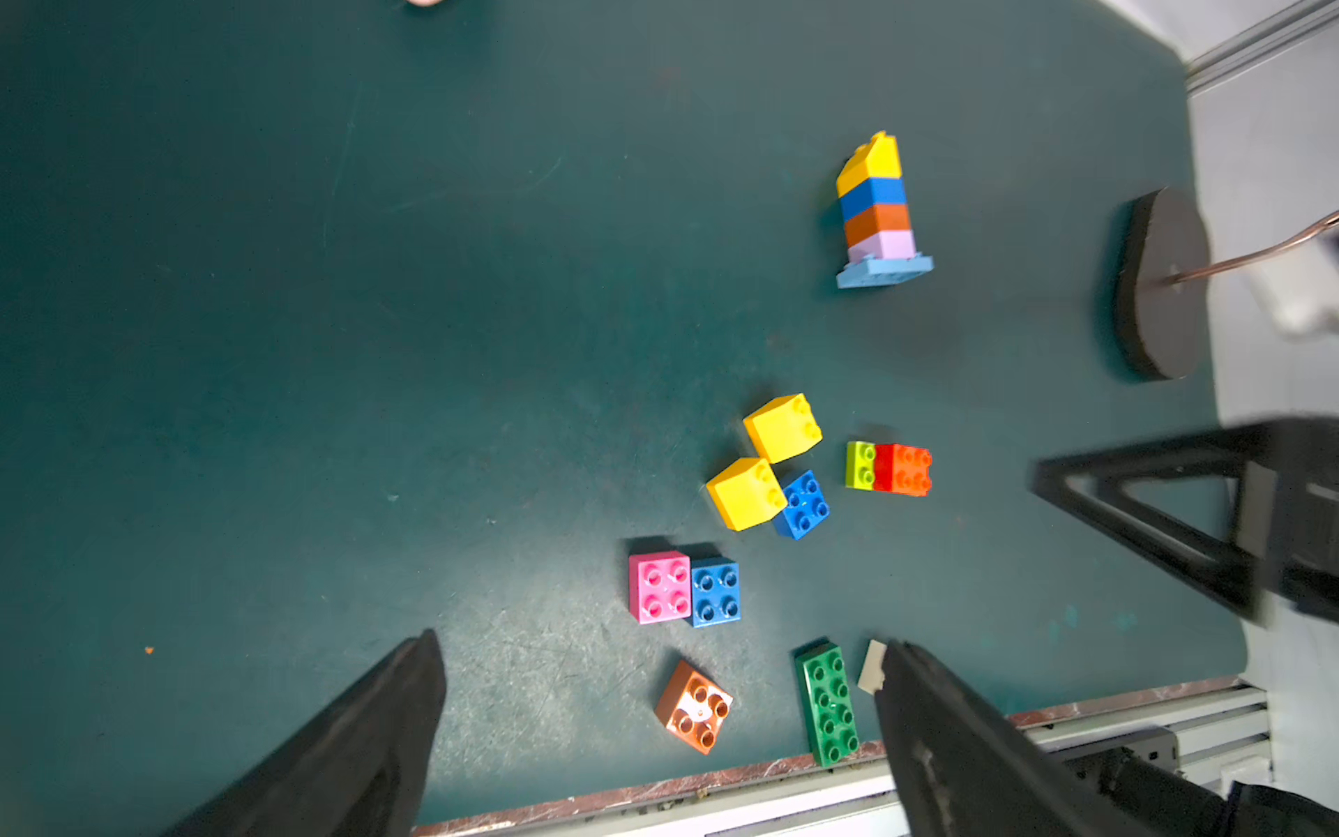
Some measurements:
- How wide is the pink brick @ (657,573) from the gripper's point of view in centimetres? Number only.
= 3.5
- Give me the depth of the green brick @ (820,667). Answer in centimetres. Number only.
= 30.0
